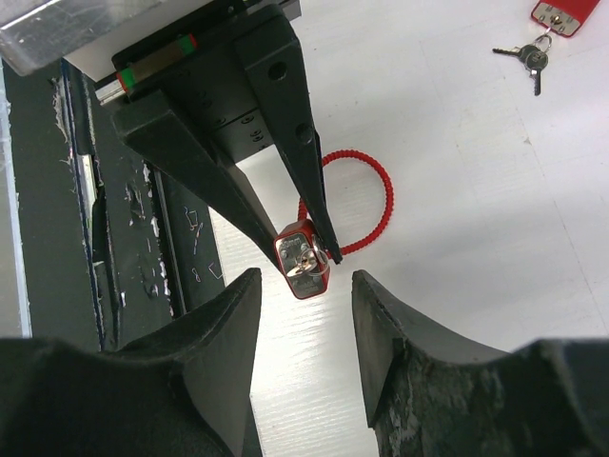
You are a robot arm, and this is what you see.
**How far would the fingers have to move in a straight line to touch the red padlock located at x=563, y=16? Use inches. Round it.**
Close to 11 inches.

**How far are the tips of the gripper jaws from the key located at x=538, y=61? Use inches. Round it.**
Estimated at 10 inches.

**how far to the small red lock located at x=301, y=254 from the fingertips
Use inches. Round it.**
I estimate 1 inch.

